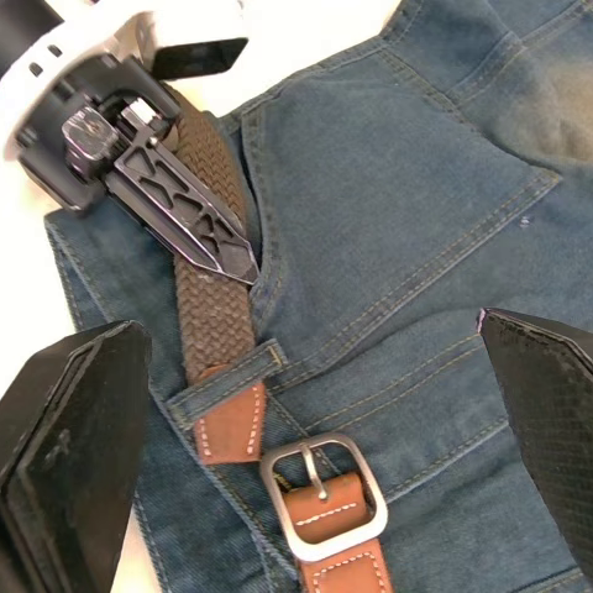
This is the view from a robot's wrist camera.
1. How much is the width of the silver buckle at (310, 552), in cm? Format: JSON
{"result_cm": 3.8}
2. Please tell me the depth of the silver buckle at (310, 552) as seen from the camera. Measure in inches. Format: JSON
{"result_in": 6.2}
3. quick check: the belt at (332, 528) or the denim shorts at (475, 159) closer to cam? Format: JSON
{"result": "belt"}
